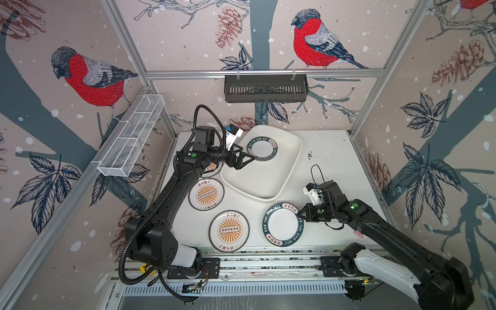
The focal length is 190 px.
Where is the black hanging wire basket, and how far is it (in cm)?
(248, 90), 106.9 cm
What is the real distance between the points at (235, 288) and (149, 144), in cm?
81.0
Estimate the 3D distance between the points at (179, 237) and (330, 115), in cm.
106.5
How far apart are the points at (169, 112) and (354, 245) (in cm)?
115.1
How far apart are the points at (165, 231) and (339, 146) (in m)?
1.071
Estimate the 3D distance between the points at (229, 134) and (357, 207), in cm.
47.4
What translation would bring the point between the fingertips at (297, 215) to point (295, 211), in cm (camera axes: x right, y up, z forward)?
-0.8, 1.1, 1.2
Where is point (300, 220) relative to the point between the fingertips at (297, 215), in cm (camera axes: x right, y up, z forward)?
0.5, -1.7, -1.7
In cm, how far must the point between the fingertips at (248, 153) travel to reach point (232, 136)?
11.3
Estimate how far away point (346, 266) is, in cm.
66.7
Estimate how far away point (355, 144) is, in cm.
123.1
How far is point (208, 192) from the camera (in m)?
0.965
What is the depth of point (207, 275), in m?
0.730
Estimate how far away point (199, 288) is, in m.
0.711
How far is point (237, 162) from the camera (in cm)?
67.2
